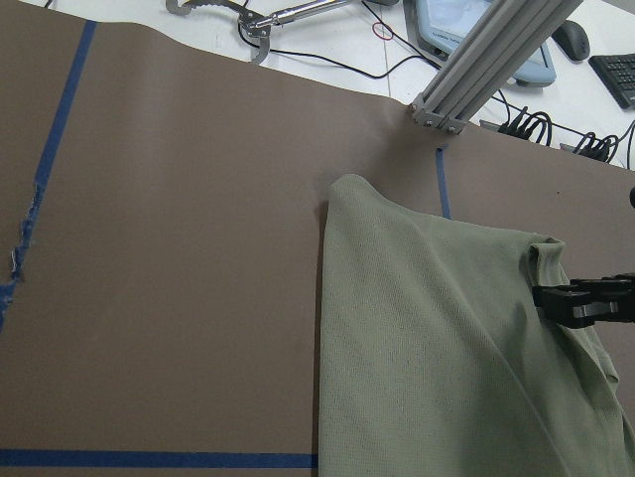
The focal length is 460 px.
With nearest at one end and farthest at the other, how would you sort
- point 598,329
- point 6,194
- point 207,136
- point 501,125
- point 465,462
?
point 6,194 → point 465,462 → point 207,136 → point 598,329 → point 501,125

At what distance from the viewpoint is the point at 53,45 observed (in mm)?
436

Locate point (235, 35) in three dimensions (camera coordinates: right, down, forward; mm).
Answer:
(-121, -303, 680)

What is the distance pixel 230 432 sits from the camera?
344 millimetres

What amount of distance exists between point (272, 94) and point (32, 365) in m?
0.343

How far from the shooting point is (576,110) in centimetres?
91.9

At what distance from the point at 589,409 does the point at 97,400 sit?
0.456 metres

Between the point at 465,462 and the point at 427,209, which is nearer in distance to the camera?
the point at 465,462

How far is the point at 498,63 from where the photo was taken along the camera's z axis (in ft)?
1.581

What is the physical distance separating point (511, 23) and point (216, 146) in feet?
1.009

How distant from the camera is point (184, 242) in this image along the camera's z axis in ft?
1.300

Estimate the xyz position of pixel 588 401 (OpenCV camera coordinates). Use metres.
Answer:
(0.277, 0.164, 0.470)

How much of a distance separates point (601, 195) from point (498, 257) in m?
0.252

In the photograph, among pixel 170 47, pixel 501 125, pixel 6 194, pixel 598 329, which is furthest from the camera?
pixel 501 125

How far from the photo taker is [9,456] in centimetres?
29.2

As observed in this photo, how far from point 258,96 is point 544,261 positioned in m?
0.367

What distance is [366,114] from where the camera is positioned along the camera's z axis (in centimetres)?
54.5

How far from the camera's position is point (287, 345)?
389 mm

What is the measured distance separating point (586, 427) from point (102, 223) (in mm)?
491

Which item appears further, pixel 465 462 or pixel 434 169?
pixel 434 169

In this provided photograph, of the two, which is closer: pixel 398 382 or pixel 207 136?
pixel 398 382

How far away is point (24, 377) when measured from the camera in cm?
31.4

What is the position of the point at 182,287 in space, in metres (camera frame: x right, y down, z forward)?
(-0.112, 0.038, 0.379)
